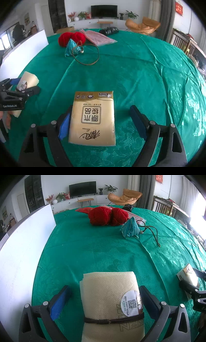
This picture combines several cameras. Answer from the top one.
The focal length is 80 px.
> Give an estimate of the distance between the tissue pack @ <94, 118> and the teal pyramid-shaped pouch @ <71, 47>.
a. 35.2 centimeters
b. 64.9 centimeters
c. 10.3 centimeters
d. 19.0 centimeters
d. 19.0 centimeters
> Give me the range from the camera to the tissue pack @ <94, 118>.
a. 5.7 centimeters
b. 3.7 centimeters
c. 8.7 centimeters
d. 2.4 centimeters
c. 8.7 centimeters
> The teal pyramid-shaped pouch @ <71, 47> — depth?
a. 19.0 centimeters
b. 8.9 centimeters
a. 19.0 centimeters
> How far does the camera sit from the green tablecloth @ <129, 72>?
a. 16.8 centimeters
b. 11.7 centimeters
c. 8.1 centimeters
a. 16.8 centimeters
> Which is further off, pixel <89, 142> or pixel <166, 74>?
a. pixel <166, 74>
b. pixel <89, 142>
a. pixel <166, 74>
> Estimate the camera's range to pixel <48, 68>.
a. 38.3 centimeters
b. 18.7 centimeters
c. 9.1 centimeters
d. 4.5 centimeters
b. 18.7 centimeters
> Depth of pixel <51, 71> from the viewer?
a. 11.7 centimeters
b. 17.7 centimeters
b. 17.7 centimeters
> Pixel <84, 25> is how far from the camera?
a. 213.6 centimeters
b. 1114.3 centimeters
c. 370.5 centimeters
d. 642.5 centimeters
a. 213.6 centimeters
